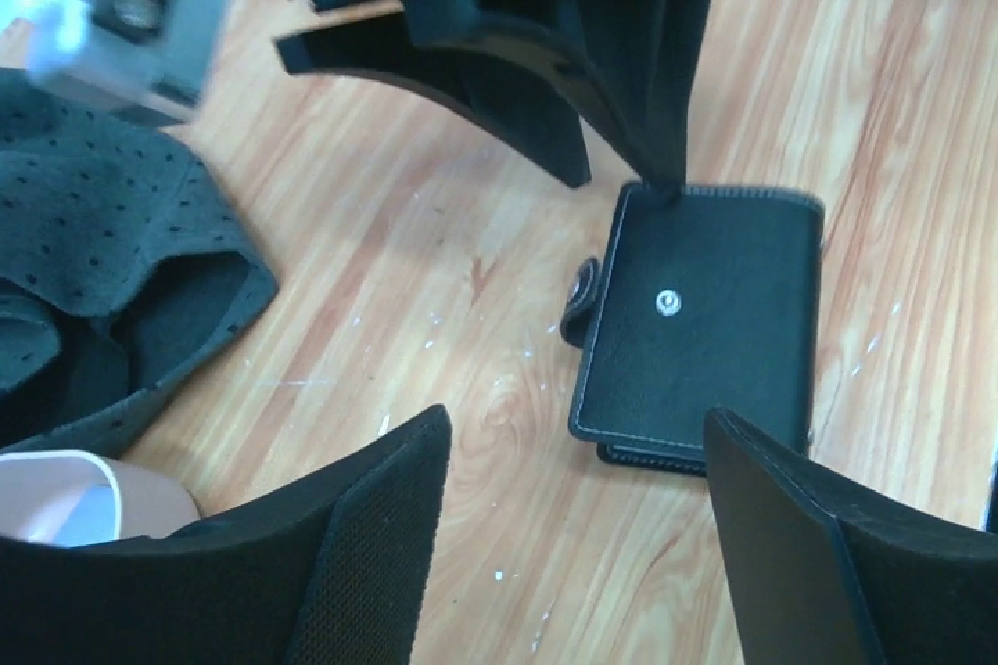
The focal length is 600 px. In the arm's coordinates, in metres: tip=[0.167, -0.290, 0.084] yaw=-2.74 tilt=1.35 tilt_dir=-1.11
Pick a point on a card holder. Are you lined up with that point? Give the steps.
Card holder: at (688, 322)
Spot straight below the gripper: (631, 481)
Error right in the image ≈ 0.026 m
Error up in the image ≈ 0.046 m
Image right, in the arm's axes = (cos(yaw), sin(yaw)) = (cos(-2.74), sin(-2.74)) = (-0.920, -0.391)
Image up, in the arm's axes = (-sin(yaw), cos(yaw)) = (0.391, -0.920)
Move = error right × image right + error up × image up = 0.026 × (-0.920, -0.391) + 0.046 × (0.391, -0.920) = (-0.006, -0.052) m
New position = tip + move = (0.167, -0.290) + (-0.006, -0.052) = (0.161, -0.342) m
Distance to move = √((-0.006)² + (-0.052)²) = 0.052 m
Lined up (within 0.02 m)? 0.052 ≥ 0.02, so no
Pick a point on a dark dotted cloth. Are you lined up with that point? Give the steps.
Dark dotted cloth: at (129, 280)
Spot straight below the gripper: (631, 481)
Error right in the image ≈ -0.235 m
Error up in the image ≈ 0.097 m
Image right, in the arm's axes = (cos(yaw), sin(yaw)) = (cos(-2.74), sin(-2.74)) = (-0.920, -0.391)
Image up, in the arm's axes = (-sin(yaw), cos(yaw)) = (0.391, -0.920)
Move = error right × image right + error up × image up = -0.235 × (-0.920, -0.391) + 0.097 × (0.391, -0.920) = (0.254, 0.003) m
New position = tip + move = (0.167, -0.290) + (0.254, 0.003) = (0.421, -0.287) m
Distance to move = √(0.254² + 0.003²) = 0.254 m
Lined up (within 0.02 m)? 0.254 ≥ 0.02, so no
